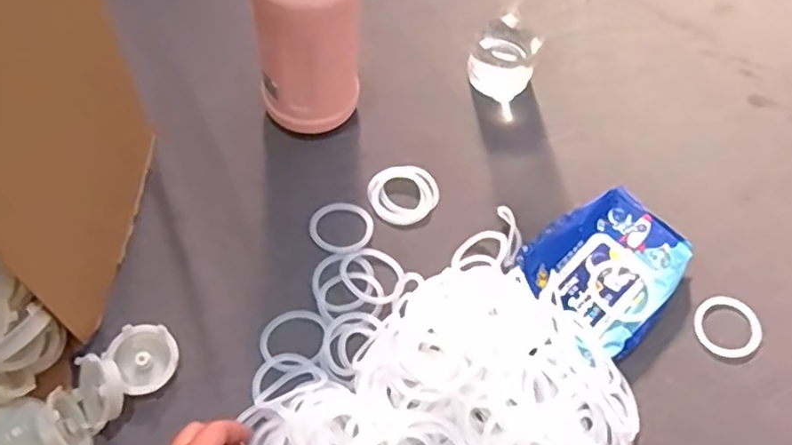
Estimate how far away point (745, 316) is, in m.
0.58
